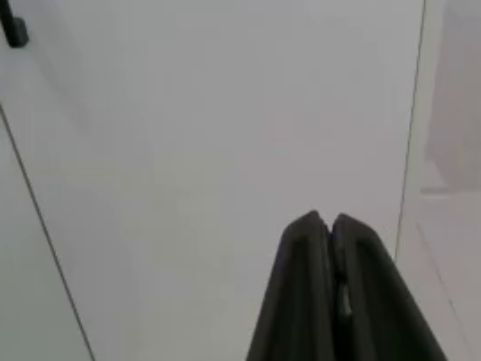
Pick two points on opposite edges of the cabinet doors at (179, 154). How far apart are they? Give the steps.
Real span: about 37.8 cm
Edge pixels: (20, 154), (403, 154)
Span in pixels = 403 - 20 = 383 px
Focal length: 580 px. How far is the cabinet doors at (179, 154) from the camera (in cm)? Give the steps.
Distance = focal length * real span / span in pixels = 580 * 37.8 / 383 = 57.2 cm
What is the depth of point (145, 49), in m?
0.508
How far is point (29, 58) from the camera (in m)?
0.506
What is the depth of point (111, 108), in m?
0.541
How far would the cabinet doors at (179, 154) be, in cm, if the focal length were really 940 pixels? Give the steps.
Distance = focal length * real span / span in pixels = 940 * 37.8 / 383 = 92.8 cm
